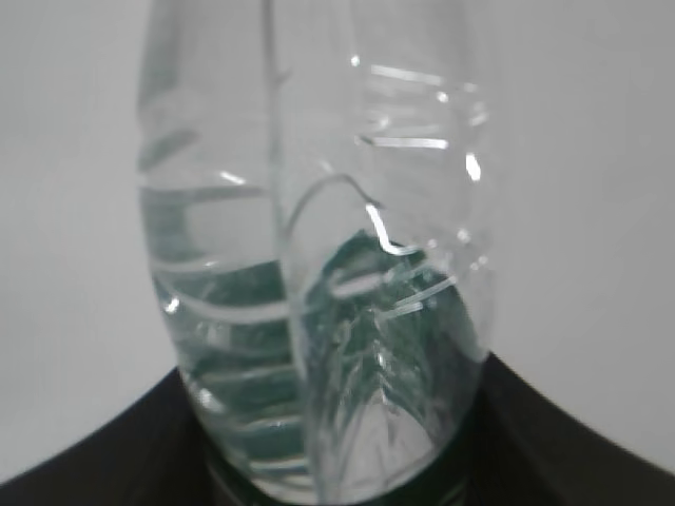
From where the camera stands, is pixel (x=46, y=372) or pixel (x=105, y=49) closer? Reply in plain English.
Going with pixel (x=46, y=372).
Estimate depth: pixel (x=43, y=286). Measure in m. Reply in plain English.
0.297 m from the camera.
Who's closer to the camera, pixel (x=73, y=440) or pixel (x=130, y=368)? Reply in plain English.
Pixel (x=73, y=440) is nearer the lens.
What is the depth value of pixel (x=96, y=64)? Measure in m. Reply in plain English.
Roughly 0.345 m from the viewpoint.
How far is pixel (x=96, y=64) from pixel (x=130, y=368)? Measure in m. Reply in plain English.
They're about 0.211 m apart.
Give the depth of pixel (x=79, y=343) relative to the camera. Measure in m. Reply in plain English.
0.326 m.
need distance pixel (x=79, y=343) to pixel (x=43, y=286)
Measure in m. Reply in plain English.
The distance is about 0.048 m.
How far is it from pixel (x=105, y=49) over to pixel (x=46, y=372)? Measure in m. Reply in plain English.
About 0.212 m apart.
